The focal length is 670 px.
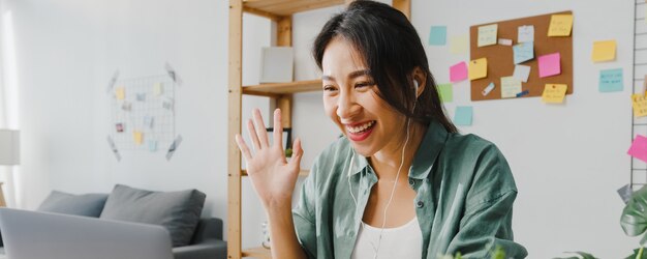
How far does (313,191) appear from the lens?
1595 millimetres

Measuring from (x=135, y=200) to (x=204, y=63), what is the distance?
2.93ft

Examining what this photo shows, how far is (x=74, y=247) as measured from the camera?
72.1 inches

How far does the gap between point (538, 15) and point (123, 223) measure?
1716 mm

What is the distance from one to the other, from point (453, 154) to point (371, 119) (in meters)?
0.21

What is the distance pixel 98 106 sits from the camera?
4.80 metres

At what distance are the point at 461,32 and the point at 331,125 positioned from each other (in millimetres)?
826

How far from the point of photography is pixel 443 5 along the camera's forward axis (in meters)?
2.85

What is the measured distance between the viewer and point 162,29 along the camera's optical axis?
4.23 metres

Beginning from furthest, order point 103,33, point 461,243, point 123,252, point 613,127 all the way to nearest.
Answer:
point 103,33 > point 613,127 > point 123,252 > point 461,243

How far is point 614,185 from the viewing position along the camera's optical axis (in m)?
2.40

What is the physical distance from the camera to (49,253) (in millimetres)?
1837

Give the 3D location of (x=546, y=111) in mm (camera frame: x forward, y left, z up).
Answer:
(2564, -854, 69)

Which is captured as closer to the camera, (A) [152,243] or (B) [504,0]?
(A) [152,243]

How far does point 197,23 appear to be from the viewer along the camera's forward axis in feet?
13.0

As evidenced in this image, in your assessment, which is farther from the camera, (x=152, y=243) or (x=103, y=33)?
(x=103, y=33)

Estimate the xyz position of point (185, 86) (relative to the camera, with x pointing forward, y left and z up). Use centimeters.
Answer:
(405, 83, 26)

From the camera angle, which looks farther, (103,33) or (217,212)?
(103,33)

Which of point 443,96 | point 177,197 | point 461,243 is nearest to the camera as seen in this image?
point 461,243

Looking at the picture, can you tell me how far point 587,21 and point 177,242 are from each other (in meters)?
2.28

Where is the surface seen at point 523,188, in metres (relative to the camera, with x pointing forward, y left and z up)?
(2.64, -0.79, -0.23)

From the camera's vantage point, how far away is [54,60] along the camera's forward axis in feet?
17.3

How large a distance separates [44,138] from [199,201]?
2.30 metres
